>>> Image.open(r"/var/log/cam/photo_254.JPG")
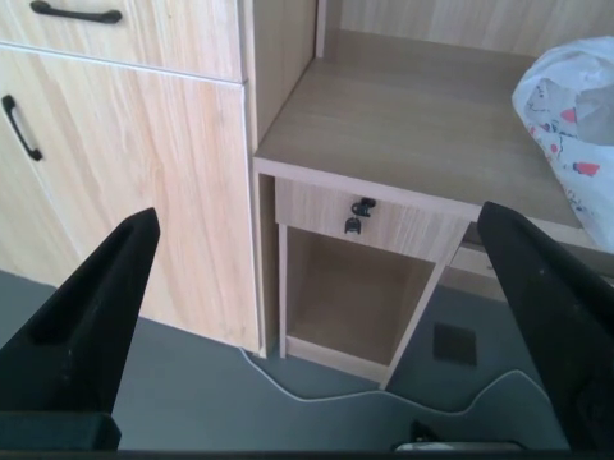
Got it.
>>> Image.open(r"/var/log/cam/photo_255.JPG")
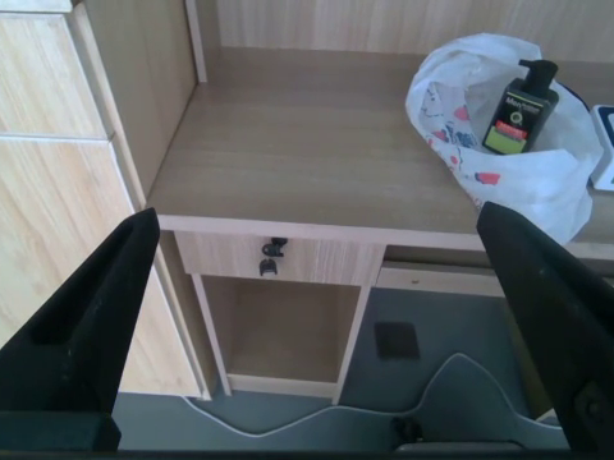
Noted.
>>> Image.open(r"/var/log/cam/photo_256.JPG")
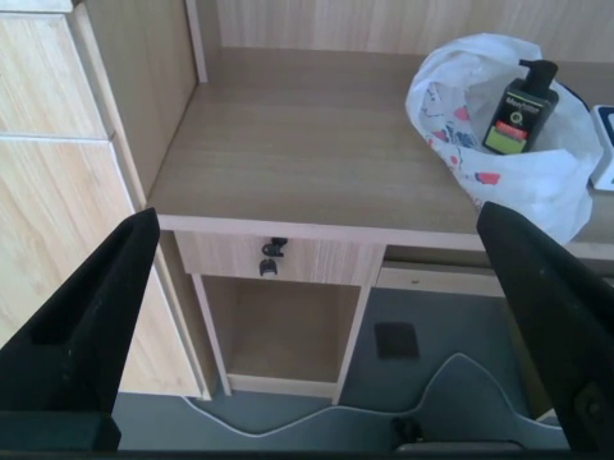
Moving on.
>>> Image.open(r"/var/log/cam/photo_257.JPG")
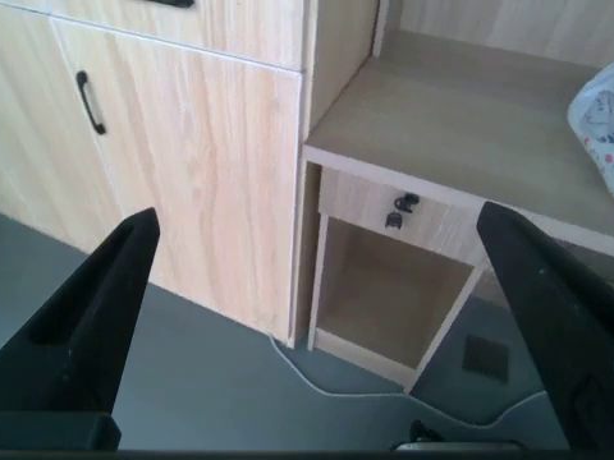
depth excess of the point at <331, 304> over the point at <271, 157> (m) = 0.407
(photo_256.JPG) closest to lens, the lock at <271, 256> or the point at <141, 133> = point at <141, 133>
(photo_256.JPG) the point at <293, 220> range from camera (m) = 0.524
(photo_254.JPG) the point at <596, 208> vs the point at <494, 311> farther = point at <494, 311>
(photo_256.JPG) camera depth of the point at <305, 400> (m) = 1.020
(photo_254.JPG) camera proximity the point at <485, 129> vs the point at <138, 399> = point at <485, 129>
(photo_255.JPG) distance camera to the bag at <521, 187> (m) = 0.468
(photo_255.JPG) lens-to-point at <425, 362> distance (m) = 1.099
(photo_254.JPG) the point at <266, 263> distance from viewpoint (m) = 0.804
